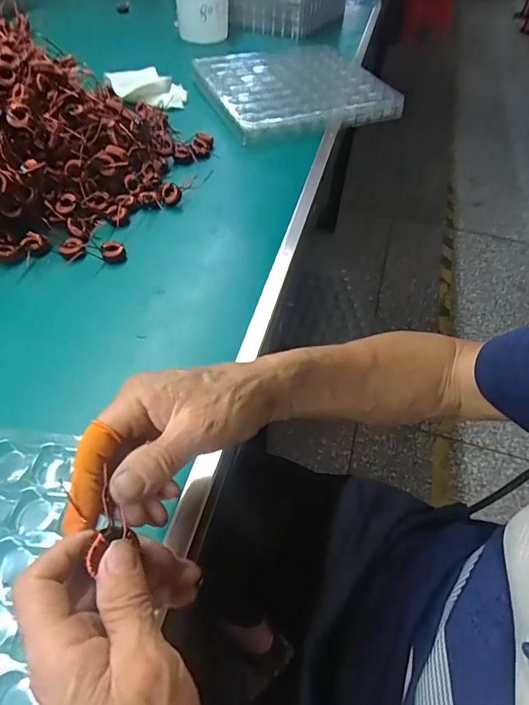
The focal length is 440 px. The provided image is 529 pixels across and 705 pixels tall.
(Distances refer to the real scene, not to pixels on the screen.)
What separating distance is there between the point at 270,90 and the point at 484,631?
2.568 feet

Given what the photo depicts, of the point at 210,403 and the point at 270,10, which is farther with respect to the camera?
the point at 270,10

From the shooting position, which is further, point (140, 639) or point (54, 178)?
point (54, 178)

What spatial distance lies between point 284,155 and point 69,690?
2.196 ft

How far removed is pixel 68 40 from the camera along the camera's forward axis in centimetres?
105.8

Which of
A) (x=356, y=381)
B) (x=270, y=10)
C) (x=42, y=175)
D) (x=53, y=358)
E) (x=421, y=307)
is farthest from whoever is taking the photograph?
(x=421, y=307)

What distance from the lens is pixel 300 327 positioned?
42.33 inches

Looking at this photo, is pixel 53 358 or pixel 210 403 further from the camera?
pixel 53 358

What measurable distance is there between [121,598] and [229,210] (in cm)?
46.4

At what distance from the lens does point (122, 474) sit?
0.720ft

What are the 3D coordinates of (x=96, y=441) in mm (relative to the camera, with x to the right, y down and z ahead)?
(-92, 49, 242)

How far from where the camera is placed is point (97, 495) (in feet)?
0.776

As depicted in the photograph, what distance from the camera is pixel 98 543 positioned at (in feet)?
0.712

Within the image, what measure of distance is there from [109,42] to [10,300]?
0.919 m

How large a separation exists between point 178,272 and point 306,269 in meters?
0.677

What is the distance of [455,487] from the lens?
1.086 m

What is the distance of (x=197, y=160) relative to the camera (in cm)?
61.6

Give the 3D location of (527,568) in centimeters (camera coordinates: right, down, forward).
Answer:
(15.3, 12.6, 25.5)

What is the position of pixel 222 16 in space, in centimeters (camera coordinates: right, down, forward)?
(-8.5, -68.9, 89.9)

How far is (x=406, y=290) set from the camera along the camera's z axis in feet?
5.096

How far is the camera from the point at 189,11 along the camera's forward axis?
91.0 cm

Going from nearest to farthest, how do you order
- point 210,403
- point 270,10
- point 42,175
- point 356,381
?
point 210,403, point 356,381, point 42,175, point 270,10

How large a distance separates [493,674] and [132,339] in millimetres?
378
